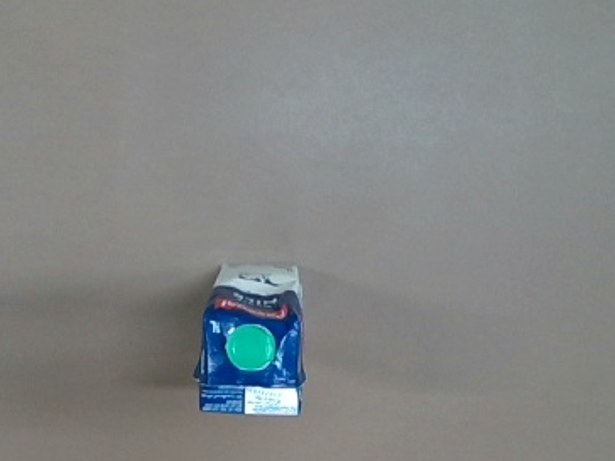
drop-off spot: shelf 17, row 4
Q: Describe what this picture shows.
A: A blue and white milk carton with a green cap is seen from above, with a plain surface all around it.
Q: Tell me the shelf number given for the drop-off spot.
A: The drop-off spot is on shelf 17.
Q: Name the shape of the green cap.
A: Round
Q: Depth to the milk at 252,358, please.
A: 44.7 cm
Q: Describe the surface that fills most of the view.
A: It is a plain, smooth, grayish-brown surface.
